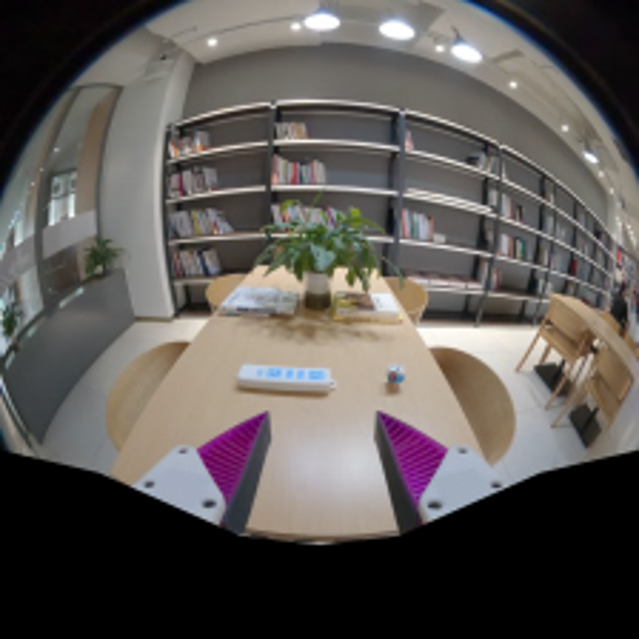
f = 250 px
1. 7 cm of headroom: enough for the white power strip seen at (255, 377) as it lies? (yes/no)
yes
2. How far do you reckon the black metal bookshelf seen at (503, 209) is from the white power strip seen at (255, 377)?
~265.8 cm
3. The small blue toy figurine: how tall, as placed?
~4.9 cm
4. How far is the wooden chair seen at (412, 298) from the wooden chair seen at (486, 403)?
~74.2 cm
